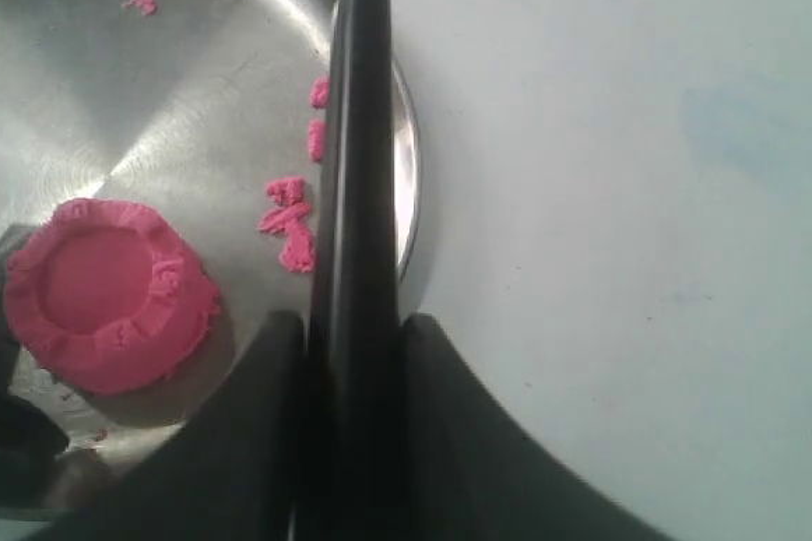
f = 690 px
Ignore everything else; how wide is the pink dough? Reply in plain English. For the pink dough, the width is 7.0 cm.
How far off is the pink dough from whoever took this picture? Reply in plain English. Seen from the camera, the pink dough lies at a depth of 24.6 cm.
What distance separates the pink dough seen at (x=108, y=294) from the black knife seen at (x=354, y=168)? Reply in plain English. The 3D distance between the pink dough and the black knife comes to 15.7 cm.
What's the z-distance of the round steel plate from the camera? Reply in plain English. In camera coordinates, the round steel plate has a depth of 31.9 cm.
